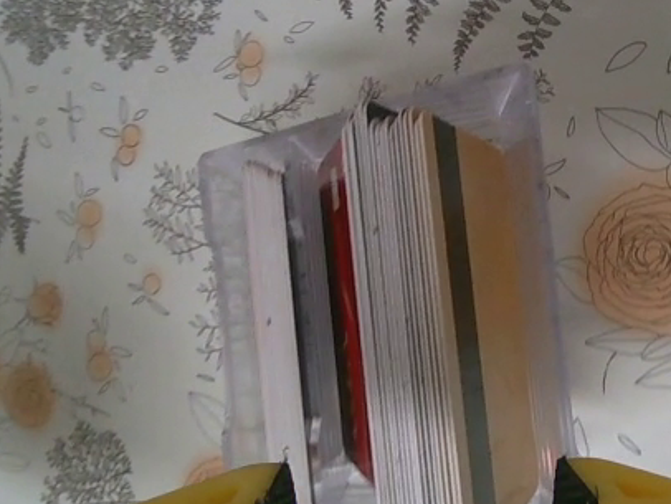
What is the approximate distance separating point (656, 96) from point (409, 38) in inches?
3.13

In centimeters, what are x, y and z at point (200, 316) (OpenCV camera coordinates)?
(-4.9, 2.4, 24.6)

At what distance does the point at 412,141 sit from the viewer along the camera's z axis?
117 mm

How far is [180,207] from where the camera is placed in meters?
0.251

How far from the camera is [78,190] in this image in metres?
0.276

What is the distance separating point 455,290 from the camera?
0.121 m

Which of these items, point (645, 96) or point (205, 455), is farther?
point (205, 455)

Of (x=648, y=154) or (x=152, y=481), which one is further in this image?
(x=152, y=481)

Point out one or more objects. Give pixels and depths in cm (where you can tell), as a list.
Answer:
- clear box (258, 344)
- credit cards (417, 344): 11.6 cm

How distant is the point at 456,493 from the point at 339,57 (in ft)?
0.504

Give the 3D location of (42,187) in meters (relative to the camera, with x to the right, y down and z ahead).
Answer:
(-0.122, -0.027, 0.286)

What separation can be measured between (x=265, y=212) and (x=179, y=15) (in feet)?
0.411

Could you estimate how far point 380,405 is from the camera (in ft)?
0.391

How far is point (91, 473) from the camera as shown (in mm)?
271

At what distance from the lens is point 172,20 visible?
0.254 m

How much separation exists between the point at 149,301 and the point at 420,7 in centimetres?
14.8

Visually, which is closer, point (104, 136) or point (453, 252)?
point (453, 252)

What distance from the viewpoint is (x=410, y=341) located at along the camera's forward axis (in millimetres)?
116
